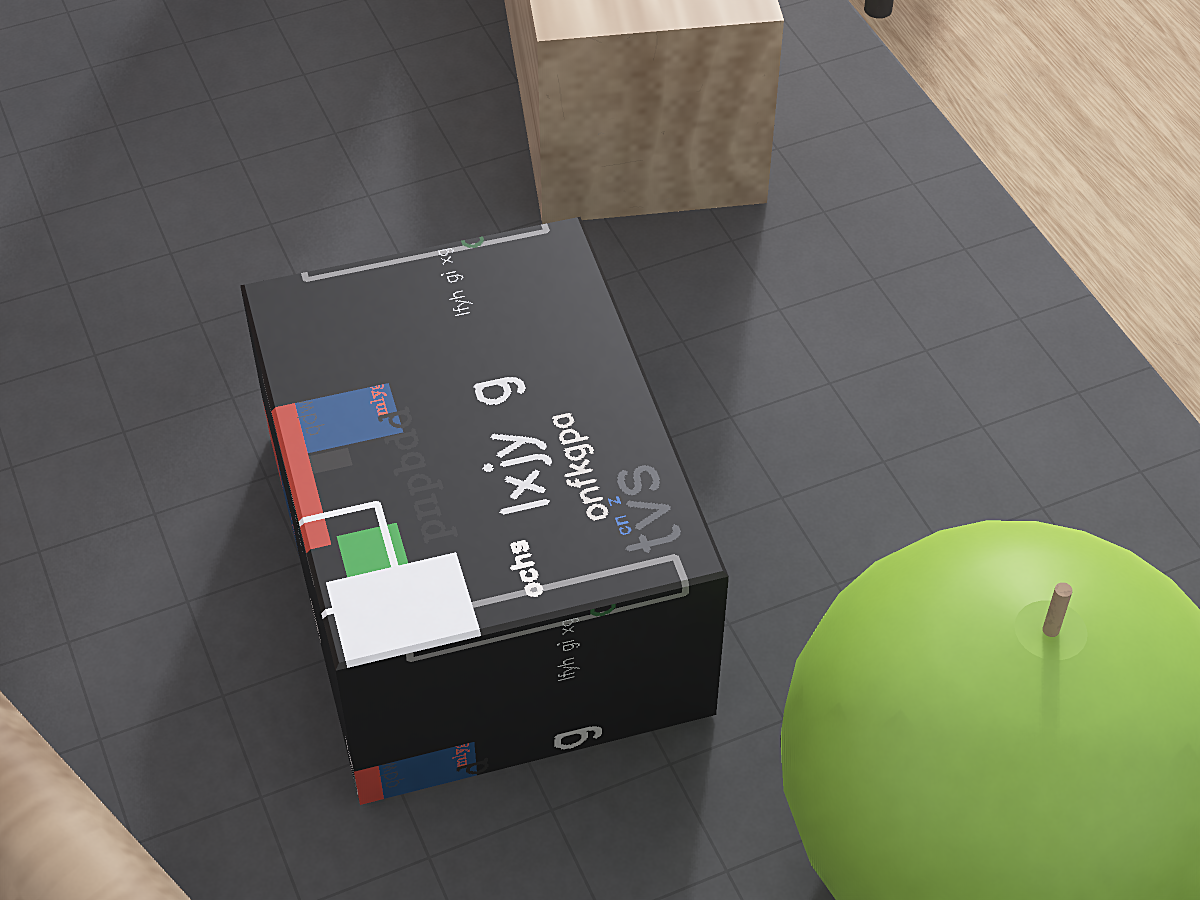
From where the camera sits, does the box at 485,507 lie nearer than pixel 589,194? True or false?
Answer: True.
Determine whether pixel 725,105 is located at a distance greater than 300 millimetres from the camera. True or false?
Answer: True.
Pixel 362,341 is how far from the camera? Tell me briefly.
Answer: The camera's distance to pixel 362,341 comes out to 357 millimetres.
